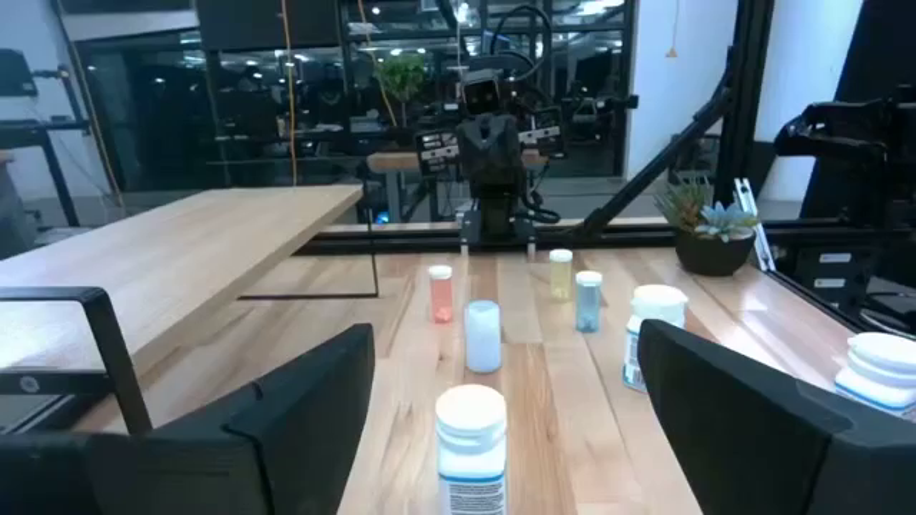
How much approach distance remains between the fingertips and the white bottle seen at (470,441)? Roughly 9.4 cm ahead of the tips.
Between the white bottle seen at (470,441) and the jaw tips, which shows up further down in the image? In the image, the white bottle seen at (470,441) appears further down.
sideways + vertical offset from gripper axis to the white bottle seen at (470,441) It's 0.6 cm to the left and 11.1 cm down.
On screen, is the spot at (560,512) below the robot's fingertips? Yes.
